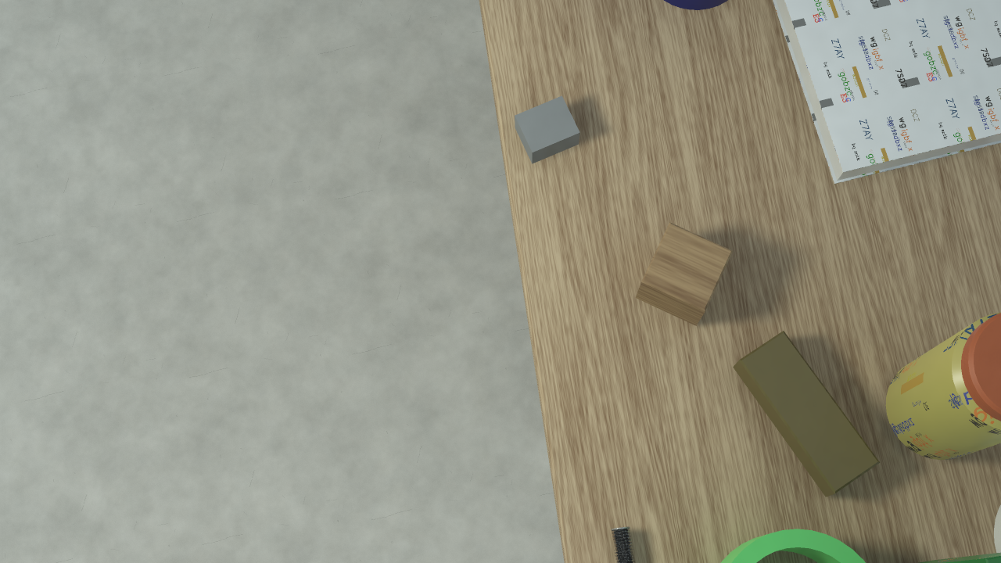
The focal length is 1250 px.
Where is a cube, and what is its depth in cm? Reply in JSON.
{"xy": [683, 274], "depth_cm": 76.8}
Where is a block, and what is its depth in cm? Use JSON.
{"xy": [547, 129], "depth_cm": 81.6}
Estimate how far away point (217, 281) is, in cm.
173.8
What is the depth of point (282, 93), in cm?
180.7
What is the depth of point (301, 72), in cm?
181.5
